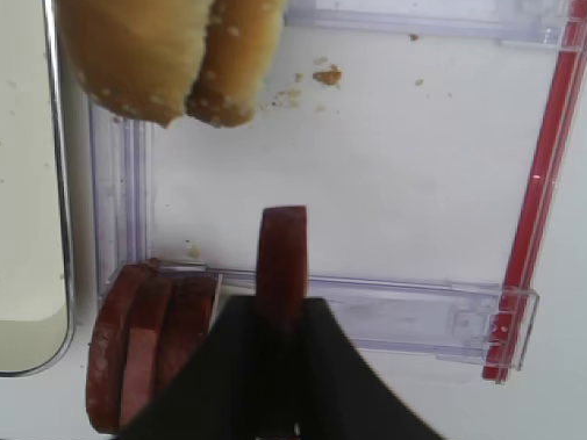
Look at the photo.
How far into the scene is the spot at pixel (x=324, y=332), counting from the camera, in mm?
101 mm
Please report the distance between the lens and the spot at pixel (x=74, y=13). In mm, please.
107 mm
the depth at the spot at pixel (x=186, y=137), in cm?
22.2 cm
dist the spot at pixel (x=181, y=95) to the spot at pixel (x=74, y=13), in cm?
2.5 cm
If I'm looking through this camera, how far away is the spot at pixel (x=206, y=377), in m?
0.086 m
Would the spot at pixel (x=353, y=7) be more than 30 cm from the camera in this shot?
No
